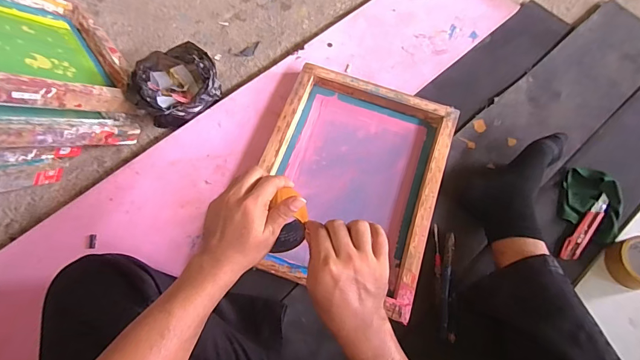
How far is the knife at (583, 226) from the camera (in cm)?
74.1
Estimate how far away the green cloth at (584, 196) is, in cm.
75.9
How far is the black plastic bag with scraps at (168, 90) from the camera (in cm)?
79.0
